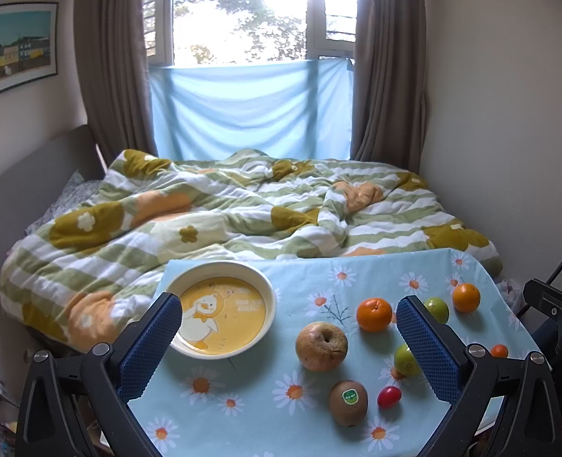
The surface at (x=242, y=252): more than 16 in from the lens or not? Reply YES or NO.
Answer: YES
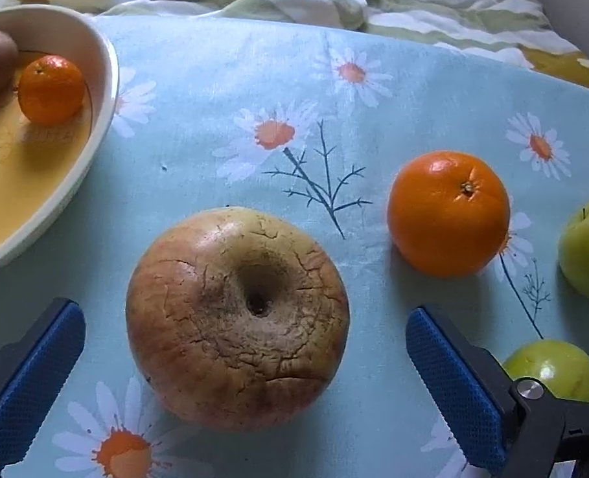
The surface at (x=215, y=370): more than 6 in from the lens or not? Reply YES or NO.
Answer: NO
